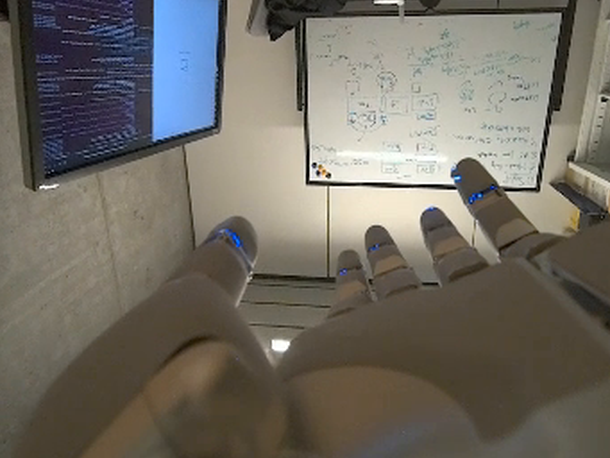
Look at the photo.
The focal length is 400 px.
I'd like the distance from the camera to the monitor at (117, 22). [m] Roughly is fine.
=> Roughly 0.8 metres
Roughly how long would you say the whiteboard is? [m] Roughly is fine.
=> Roughly 1.2 metres
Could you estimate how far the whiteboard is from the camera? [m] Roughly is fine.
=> Roughly 1.9 metres
